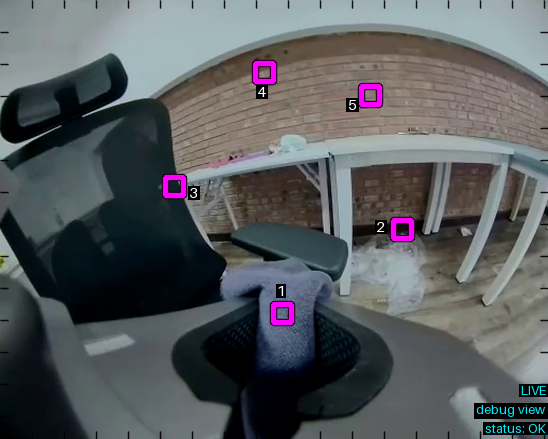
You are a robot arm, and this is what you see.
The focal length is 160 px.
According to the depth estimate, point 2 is one hundred eight centimetres from the camera.
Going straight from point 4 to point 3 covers ninety-eight centimetres.
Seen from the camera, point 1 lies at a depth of eight centimetres.
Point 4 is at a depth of eighty-three centimetres.
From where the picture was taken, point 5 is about seventy-four centimetres away.
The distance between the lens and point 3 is thirty-eight centimetres.
